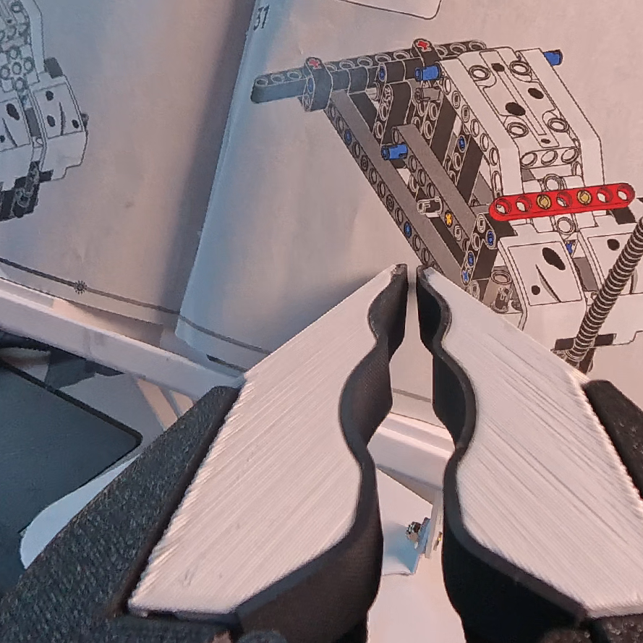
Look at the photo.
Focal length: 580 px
The scene depth at point [452, 48] is 14.6 centimeters.
The distance from the camera to point [35, 218] is 20.4 centimeters.
Point [526, 314] lies at roughly 14.7 centimeters from the camera.
Seen from the camera, point [416, 193] lies at a depth of 15.2 centimeters.
Relative to point [586, 394], point [546, 241] is further back by 5.6 centimeters.
Seen from the camera, point [15, 354] lies at a depth of 45.6 centimeters.
